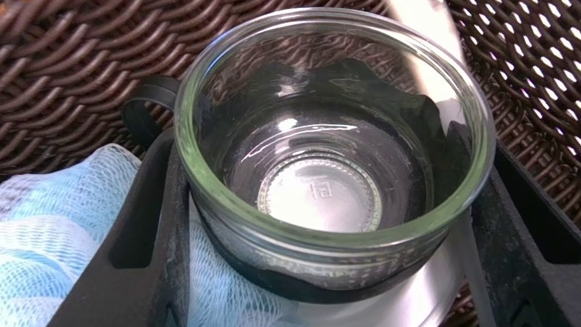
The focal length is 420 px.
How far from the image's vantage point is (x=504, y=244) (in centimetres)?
9.2

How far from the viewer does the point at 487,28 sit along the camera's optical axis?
18.0 cm

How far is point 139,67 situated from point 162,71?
1.0 cm

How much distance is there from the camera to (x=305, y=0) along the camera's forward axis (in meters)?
0.162

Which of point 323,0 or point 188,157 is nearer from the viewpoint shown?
point 188,157

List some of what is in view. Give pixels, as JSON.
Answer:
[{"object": "round glass cup", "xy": [329, 156]}]

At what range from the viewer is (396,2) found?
17.9 cm

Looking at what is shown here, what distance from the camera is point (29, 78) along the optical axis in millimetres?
119

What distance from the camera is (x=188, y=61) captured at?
14.9 cm

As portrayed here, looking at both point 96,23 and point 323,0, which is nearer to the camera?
point 96,23

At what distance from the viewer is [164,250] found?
0.274ft

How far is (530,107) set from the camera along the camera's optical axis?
180 millimetres

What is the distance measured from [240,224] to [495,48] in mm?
149

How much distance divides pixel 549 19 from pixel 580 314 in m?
0.123

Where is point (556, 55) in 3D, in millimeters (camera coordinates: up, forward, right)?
(41, 158, 101)

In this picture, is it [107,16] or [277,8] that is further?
[277,8]

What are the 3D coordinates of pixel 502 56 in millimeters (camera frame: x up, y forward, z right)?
(46, 180, 92)
